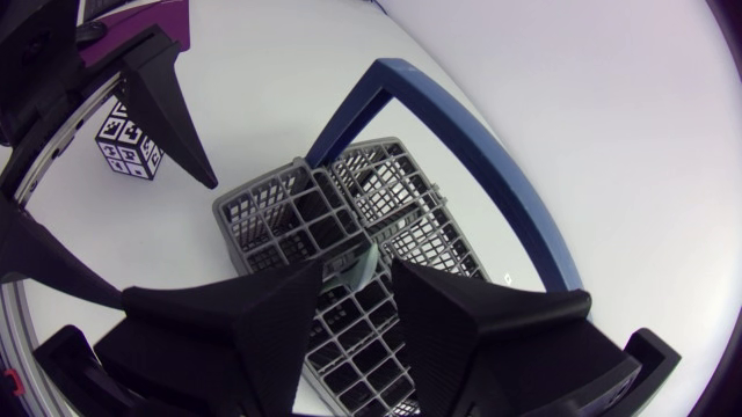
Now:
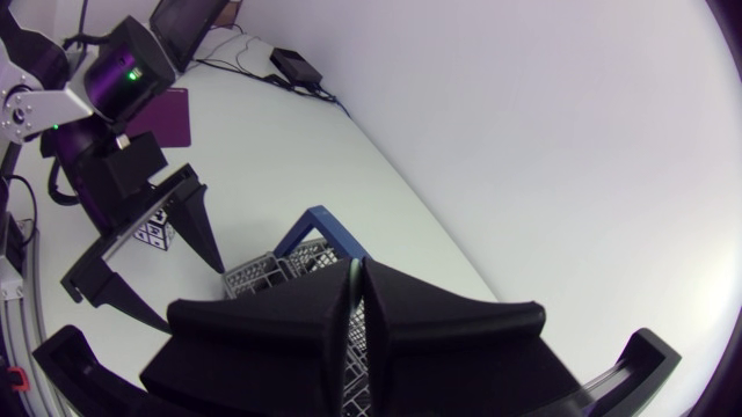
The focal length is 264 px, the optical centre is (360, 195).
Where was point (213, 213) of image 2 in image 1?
[217, 122]
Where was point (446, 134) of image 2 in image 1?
[508, 37]
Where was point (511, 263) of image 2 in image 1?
[576, 197]
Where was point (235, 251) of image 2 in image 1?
[247, 172]
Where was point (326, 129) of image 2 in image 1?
[363, 25]
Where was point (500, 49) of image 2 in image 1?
out of view
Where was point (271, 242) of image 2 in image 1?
[296, 154]
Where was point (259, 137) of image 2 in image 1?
[280, 32]
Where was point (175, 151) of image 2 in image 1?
hidden
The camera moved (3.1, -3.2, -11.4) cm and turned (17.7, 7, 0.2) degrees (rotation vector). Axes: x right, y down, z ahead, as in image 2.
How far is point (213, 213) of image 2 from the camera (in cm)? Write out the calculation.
In image 1: (217, 122)
Lens distortion: too large to triangulate
Depth by eye ≈ 38.3 cm
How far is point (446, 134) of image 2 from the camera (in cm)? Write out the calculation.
In image 1: (508, 37)
Lens distortion: too large to triangulate
Depth by eye ≈ 67.3 cm
